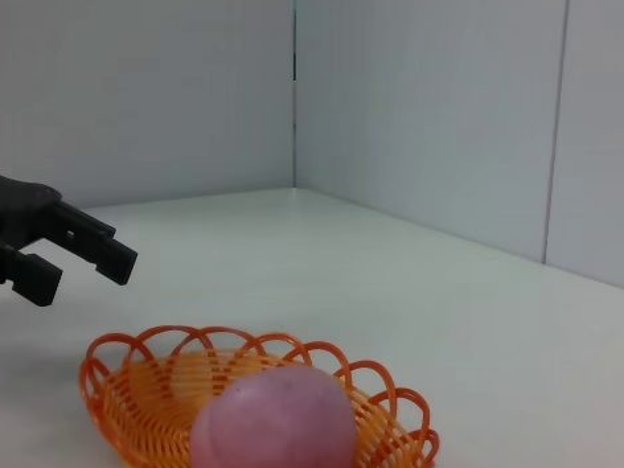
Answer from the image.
Prompt: Between the spot at pixel (25, 265) and the spot at pixel (17, 165), which is further from where the shot was taken?
Response: the spot at pixel (17, 165)

Prompt: How far off is the spot at pixel (287, 292) from whoever took this picture, in centimetres?
Response: 59.1cm

Prompt: what is distance between the spot at pixel (25, 265) and the spot at pixel (310, 429)
Measure in centimetres.
Response: 17.9cm

Prompt: closer one? the spot at pixel (12, 64) / the spot at pixel (616, 376)
Response: the spot at pixel (616, 376)

Prompt: Tell me which of the spot at pixel (310, 429) and the spot at pixel (82, 7) is more distant from the lens.
Response: the spot at pixel (82, 7)

Prompt: How far is the spot at pixel (17, 165) located from the spot at pixel (12, 64), in centimetres?
Response: 10.3cm

